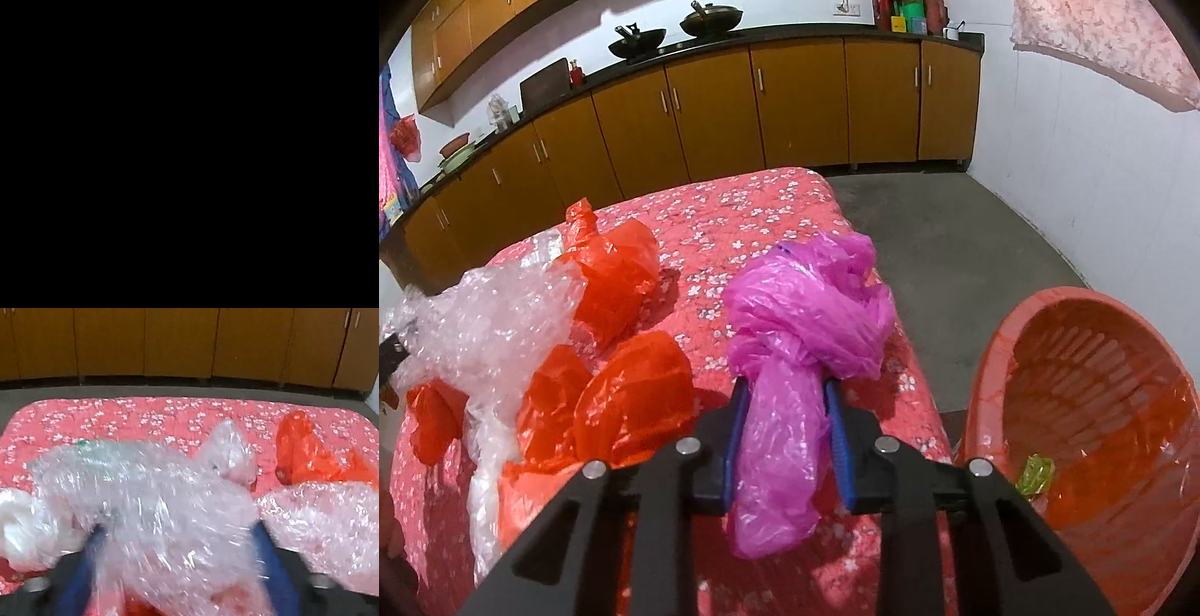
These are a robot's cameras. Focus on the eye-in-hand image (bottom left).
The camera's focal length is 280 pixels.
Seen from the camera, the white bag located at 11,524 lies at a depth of 153 millimeters.
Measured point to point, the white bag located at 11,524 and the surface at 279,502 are 176 millimeters apart.
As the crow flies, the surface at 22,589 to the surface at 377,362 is 2074 millimeters.
